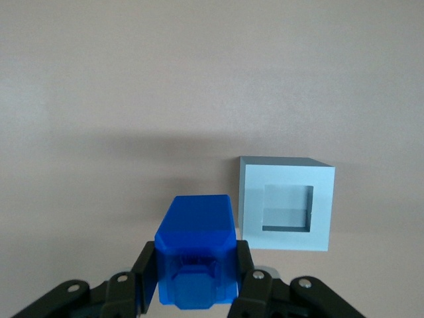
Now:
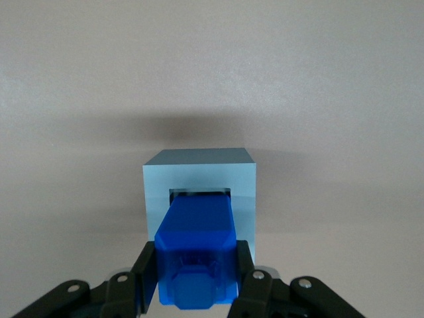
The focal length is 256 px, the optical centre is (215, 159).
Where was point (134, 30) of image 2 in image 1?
[227, 59]
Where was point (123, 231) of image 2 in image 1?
hidden
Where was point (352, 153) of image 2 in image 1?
[398, 166]
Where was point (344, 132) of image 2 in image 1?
[391, 149]
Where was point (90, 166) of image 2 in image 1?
[178, 166]
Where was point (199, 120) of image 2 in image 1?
[273, 133]
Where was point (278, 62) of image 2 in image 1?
[340, 89]
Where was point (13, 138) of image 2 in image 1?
[117, 140]
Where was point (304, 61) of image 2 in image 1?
[361, 90]
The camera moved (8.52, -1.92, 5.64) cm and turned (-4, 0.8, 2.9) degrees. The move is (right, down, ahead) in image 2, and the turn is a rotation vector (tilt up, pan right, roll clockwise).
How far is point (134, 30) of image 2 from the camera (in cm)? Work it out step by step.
Same point in image 1: (227, 59)
Lens distortion: small
Without the rotation = (227, 59) rotated by (4, -0.8, -2.9) degrees = (218, 37)
Disparity in x = 218 − 134 = 84 px
Pixels from centre = 218 − 215 = 3 px
Depth = (focal length × move right − pixels from centre × move ahead) ÷ disparity = (256 × 8.52 − 3 × 5.64) ÷ 84 = (2181.12 − 16.92) ÷ 84 = 2164.2 ÷ 84 = 25.8 cm
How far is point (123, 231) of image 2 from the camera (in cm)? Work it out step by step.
Same point in image 1: hidden, so can't triangulate
Estimated depth ≈ 29.9 cm
